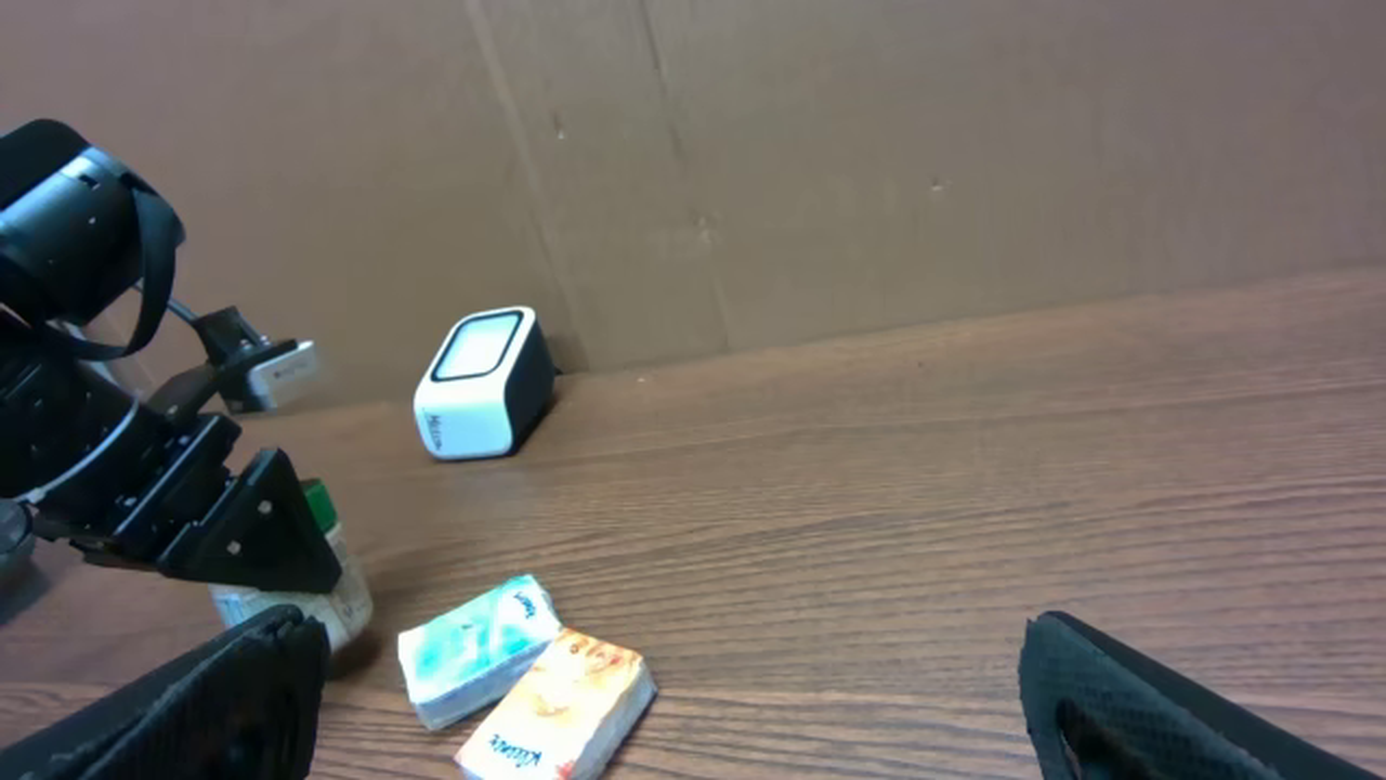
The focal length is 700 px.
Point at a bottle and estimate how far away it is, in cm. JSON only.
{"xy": [347, 609], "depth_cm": 36.1}
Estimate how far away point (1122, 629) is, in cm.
29.2
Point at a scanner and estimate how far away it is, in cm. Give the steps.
Pixel: (479, 384)
Opposite edges: (417, 389), (553, 378)
Apparent size = √((553 − 417)² + (389 − 378)²) = 136 px
Real size ≈ 11.9 cm
Depth = focal length × real size ÷ apparent size = 700 × 11.9 ÷ 136 = 61.2 cm
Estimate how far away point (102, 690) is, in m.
0.435
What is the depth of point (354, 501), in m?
0.583
